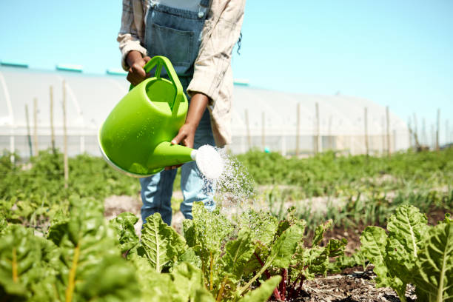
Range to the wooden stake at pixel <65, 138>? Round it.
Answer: 4.4 meters
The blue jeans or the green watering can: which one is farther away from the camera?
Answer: the blue jeans
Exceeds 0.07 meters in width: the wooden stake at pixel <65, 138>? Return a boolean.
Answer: false
